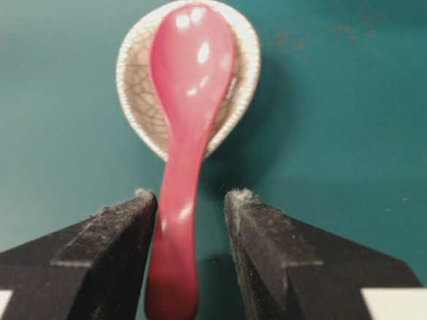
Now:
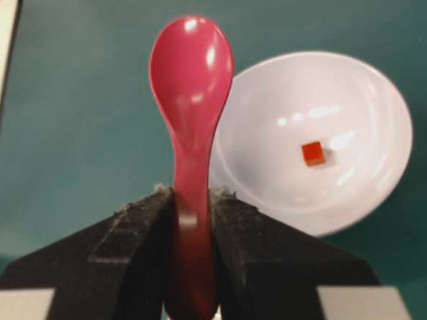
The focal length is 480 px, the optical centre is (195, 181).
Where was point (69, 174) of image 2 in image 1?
out of view
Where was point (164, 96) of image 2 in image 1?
moved
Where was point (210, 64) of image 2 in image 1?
moved
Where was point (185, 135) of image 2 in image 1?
moved
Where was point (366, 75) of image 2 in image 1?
out of view
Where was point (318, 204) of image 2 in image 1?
out of view
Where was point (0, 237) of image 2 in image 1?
out of view
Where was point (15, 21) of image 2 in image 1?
out of view
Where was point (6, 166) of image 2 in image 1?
out of view
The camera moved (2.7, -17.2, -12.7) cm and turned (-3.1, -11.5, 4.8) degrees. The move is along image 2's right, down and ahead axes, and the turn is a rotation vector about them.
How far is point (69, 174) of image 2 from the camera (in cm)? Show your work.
Same point in image 1: out of view, so can't triangulate
Depth ~ 48.2 cm
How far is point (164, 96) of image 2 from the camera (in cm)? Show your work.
Same point in image 1: it moved, so can't triangulate
Depth ~ 17.2 cm
